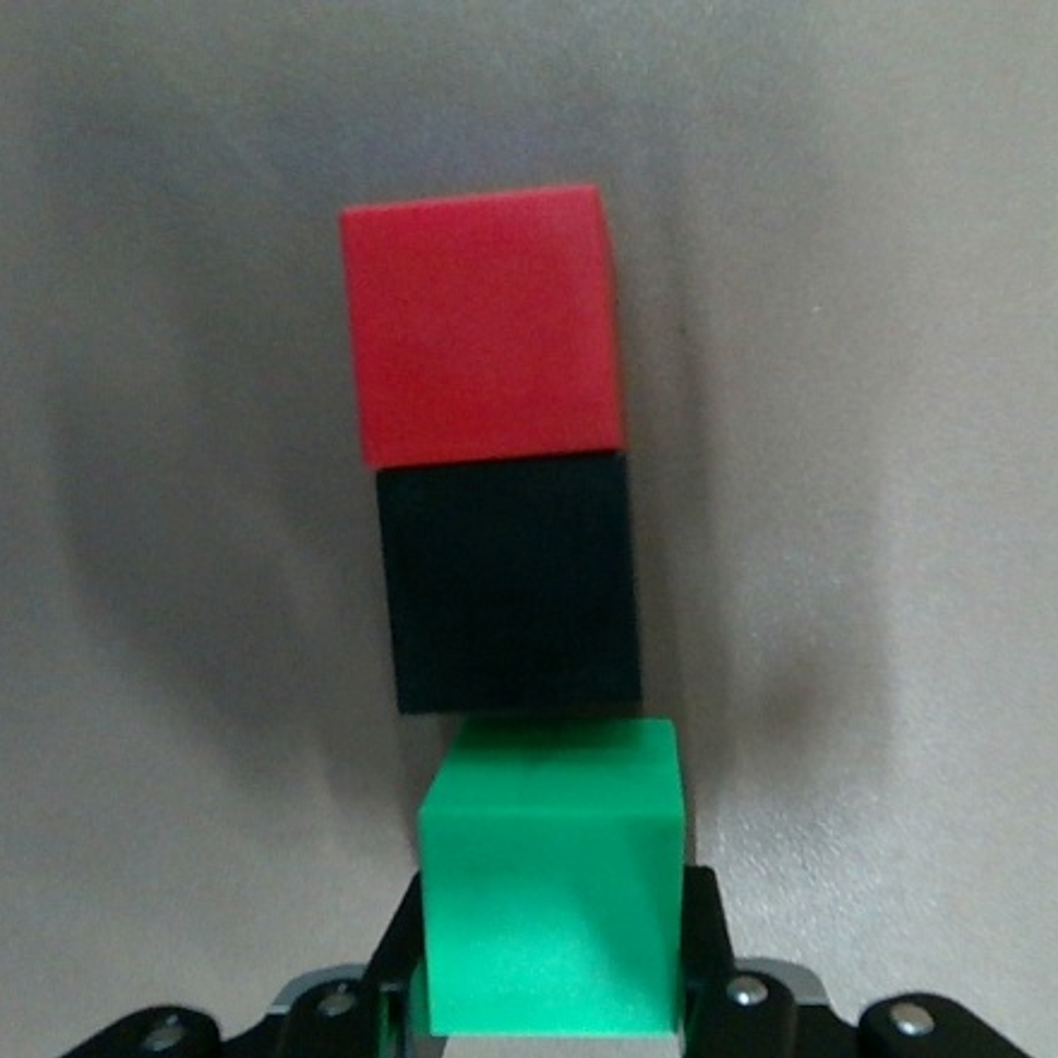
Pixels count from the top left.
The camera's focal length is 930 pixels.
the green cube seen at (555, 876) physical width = 3.5cm.
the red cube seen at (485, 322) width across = 3.5cm.
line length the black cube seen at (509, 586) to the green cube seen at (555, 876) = 3.9cm.
